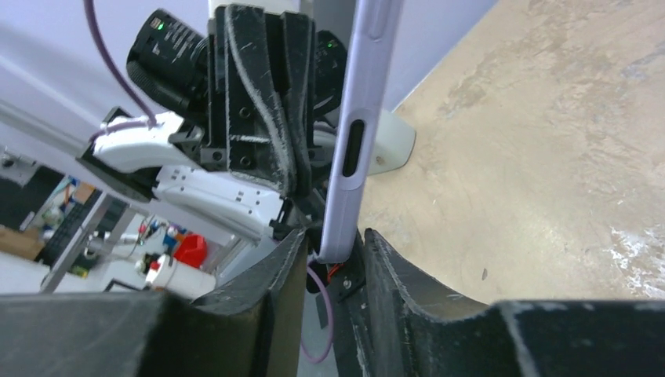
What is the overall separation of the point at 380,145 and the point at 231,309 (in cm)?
55.1

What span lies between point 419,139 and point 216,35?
0.479 m

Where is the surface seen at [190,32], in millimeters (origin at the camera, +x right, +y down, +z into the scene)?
(-115, -125, 263)

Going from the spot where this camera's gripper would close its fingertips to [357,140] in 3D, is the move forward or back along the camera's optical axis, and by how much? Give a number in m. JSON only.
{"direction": "back", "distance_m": 0.046}

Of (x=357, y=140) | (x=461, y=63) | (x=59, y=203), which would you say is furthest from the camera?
(x=59, y=203)

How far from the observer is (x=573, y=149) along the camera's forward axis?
39.6 centimetres

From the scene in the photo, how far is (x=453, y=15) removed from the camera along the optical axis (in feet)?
2.304

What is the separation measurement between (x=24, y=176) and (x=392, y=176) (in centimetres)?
104.7

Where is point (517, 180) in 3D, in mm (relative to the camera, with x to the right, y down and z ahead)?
(228, -17, 433)

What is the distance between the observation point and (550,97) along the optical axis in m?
0.455

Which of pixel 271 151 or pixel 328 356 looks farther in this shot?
pixel 328 356

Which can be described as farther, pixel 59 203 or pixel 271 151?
pixel 59 203

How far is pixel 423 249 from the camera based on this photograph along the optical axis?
1.616 feet

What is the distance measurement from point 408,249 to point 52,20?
2.700 feet

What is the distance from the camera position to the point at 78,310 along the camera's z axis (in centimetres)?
3.3

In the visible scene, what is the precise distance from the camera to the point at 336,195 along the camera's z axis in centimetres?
11.1

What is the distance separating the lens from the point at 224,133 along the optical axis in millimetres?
224

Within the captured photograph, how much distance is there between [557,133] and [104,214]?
4.051 ft

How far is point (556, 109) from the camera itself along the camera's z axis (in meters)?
0.440

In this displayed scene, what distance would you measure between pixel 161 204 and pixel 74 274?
2.318 meters

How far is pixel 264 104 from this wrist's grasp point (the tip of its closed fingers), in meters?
0.084

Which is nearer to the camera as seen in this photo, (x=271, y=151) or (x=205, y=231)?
(x=271, y=151)

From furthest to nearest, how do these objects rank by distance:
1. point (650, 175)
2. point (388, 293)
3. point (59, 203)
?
point (59, 203), point (650, 175), point (388, 293)

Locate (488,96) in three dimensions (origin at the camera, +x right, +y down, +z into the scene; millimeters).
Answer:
(242, -156, 545)

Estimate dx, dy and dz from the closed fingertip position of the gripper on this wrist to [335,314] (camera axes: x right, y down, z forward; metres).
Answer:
(-0.004, 0.170, 0.401)

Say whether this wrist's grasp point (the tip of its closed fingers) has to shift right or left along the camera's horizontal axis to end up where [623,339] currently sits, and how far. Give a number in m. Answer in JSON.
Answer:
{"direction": "right", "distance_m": 0.028}

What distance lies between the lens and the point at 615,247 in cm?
31.9
